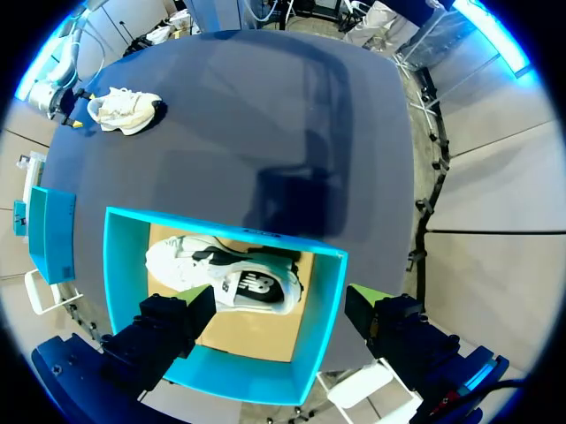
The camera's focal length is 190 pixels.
From this vantage point, how far off is the spot at 281,276 in cm? A rough figure will do. Use a full sentence.
Looking through the camera, the spot at 281,276 is about 26cm away.

From the spot at 368,266, how far is the spot at 379,131 in cm? A rough figure will do. Use a full sentence.
The actual distance between the spot at 368,266 and the spot at 379,131 is close to 32cm.

Estimate the distance from the camera to the spot at 368,266. In cm, please. A rough figure will do. Use a full sentence.
The depth at the spot at 368,266 is 36cm.

Report the depth value at the spot at 379,131. In cm, please. A rough figure will do. Use a full sentence.
The range from the camera to the spot at 379,131 is 38cm.

Distance of the spot at 164,268 relative to the spot at 344,149 in cm? A rough figure will do. Use a full sentence.
The vector from the spot at 344,149 to the spot at 164,268 has a length of 42cm.

